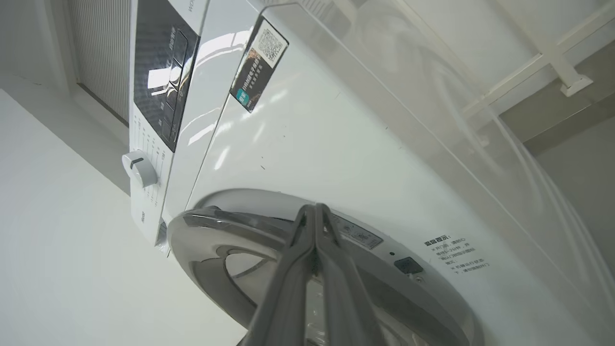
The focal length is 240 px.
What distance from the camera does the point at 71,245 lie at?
2.955ft

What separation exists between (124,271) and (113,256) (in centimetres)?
7.6

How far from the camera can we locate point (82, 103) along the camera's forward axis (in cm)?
118.8

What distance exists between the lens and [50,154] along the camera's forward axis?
37.68 inches

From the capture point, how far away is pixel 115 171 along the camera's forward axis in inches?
41.22

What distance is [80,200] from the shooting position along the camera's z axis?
37.40 inches

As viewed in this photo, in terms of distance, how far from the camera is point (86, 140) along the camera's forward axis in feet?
3.509

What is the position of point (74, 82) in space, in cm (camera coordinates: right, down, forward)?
(-120.6, -47.4, 117.6)

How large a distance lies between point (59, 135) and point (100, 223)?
1.476 ft

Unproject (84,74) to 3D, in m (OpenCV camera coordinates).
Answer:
(-1.133, -0.507, 1.156)

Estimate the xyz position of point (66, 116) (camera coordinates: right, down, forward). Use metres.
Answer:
(-1.150, -0.274, 1.083)

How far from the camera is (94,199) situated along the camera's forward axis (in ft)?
3.171

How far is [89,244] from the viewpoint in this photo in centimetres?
91.9

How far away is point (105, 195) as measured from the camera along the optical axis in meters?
0.983
